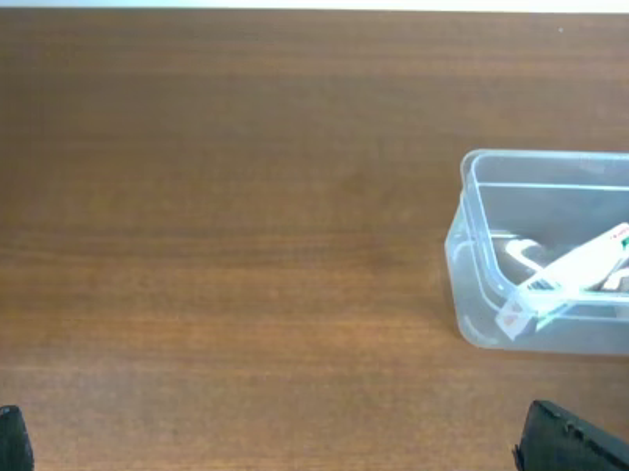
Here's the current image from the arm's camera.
Operator: fingertips to the container at [545, 196], forward component along the approach axis only (centimeters)? Number only.
Robot: 33.1
Operator: How far to the left or right of where the gripper is pointing is the container at [545, 196] (centimeters)? Number only. Positive means right.
Robot: 22.1
